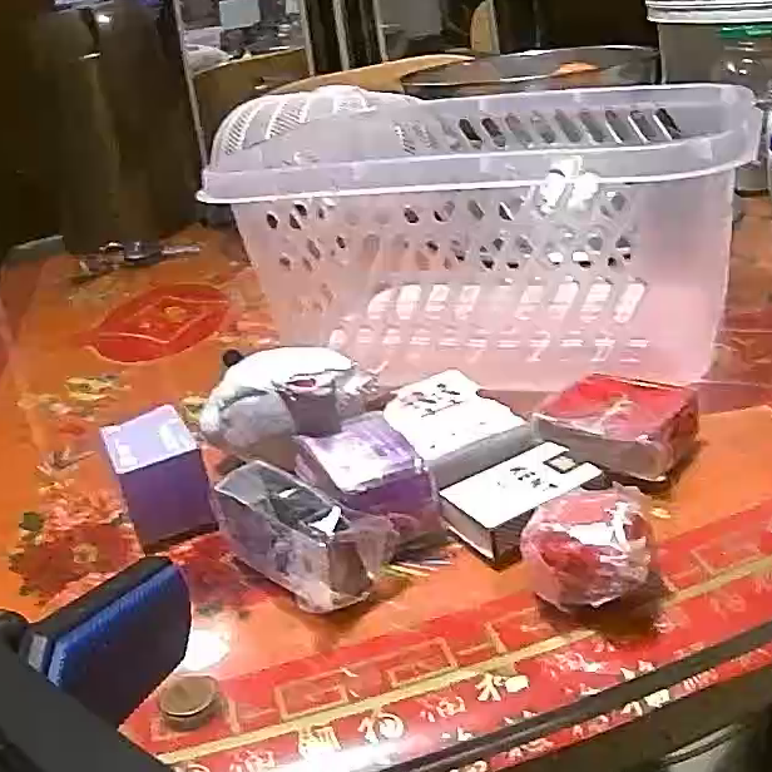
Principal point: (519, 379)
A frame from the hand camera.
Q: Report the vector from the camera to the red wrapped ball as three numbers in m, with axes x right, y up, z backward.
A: (0.033, -0.065, -0.302)
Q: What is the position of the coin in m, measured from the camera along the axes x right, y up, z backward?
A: (-0.101, -0.119, -0.290)
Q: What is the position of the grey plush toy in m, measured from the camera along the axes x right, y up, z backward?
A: (-0.087, -0.023, -0.389)
